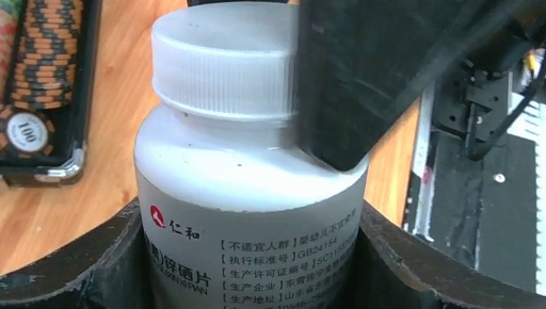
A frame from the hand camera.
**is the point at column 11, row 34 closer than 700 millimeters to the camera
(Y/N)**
Y

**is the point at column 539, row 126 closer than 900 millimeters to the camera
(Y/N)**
Y

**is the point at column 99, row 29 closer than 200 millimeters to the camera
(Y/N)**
N

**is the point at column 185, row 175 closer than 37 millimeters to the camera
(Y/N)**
N

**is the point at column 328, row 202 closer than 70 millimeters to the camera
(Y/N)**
N

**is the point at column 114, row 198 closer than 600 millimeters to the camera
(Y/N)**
Y

